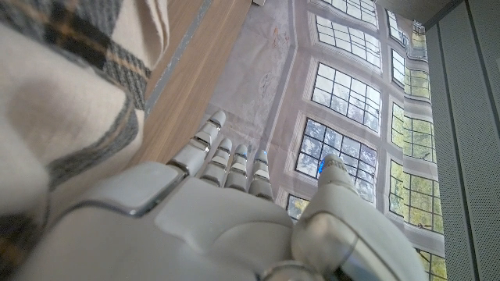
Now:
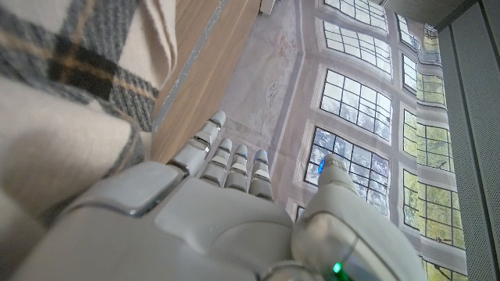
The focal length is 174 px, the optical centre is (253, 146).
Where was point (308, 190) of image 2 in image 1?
[299, 179]
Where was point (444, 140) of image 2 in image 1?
[428, 132]
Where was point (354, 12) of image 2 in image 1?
[345, 6]
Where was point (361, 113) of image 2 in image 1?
[351, 105]
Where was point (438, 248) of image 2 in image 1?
[419, 233]
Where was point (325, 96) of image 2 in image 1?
[316, 88]
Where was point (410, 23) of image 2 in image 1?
[399, 20]
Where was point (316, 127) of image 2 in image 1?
[308, 118]
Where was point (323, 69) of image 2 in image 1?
[314, 63]
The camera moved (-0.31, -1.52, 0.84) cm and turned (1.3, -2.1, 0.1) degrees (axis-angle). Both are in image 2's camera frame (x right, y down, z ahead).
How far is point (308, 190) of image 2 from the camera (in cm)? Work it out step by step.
Match in image 1: (299, 179)
Lens distortion: small
Without the rotation = (299, 179) rotated by (-1.3, 2.1, -0.1) degrees = (306, 183)
Parallax in y = 183 - 190 = -7 px, too small to triangulate
Estimated depth ≈ 47.8 cm
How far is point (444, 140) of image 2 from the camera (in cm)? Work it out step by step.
Match in image 1: (428, 132)
Lens distortion: small
Without the rotation = (428, 132) rotated by (-1.3, 2.1, -0.1) degrees = (441, 135)
Parallax in y = 135 - 140 = -5 px, too small to triangulate
Estimated depth ≈ 65.8 cm
